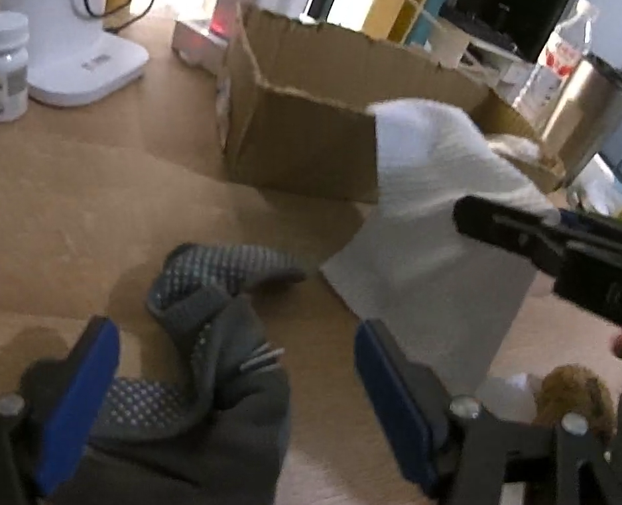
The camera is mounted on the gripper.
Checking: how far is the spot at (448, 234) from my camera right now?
17.9 cm
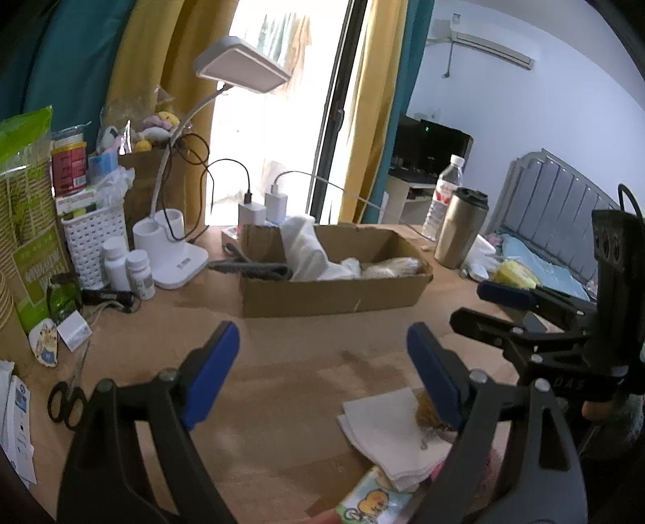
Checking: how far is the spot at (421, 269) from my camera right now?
35.4 cm
